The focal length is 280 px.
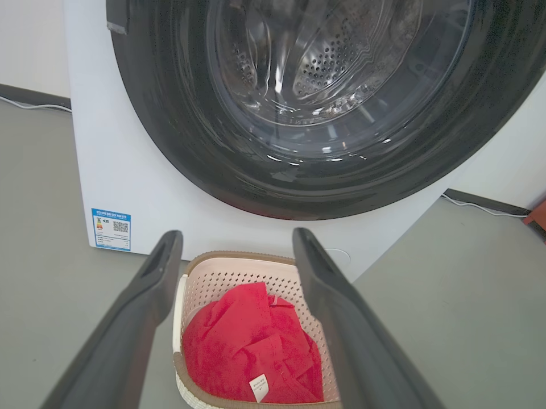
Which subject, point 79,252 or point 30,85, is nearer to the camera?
point 79,252

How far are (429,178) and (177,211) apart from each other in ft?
1.422

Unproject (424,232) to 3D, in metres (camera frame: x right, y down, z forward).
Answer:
(0.552, 0.105, 1.093)

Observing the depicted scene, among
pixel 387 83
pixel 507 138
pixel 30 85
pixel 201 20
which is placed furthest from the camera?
pixel 507 138

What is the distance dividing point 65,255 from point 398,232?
27.12 inches

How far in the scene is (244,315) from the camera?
45.7 cm

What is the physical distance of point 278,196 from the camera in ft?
1.570

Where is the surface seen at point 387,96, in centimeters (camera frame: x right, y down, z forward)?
(17.8, -17.1, 47.1)

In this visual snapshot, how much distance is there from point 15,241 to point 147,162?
35.3 cm

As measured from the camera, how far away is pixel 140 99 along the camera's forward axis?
12.94 inches

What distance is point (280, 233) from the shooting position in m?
0.546

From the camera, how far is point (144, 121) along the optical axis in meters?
0.343

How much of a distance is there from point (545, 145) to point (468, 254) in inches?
21.10

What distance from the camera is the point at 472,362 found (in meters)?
0.721

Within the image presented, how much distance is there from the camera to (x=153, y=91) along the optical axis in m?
0.331

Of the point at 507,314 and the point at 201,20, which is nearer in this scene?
the point at 201,20

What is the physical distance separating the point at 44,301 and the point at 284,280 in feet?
1.394

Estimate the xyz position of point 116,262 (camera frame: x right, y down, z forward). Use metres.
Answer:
(-0.311, 0.115, 0.523)

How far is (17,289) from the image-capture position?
1.385ft

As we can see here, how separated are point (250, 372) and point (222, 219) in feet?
0.818

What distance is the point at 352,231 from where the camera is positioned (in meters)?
0.624

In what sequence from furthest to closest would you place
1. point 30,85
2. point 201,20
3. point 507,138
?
point 507,138 > point 30,85 > point 201,20

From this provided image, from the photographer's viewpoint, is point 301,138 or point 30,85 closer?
point 301,138
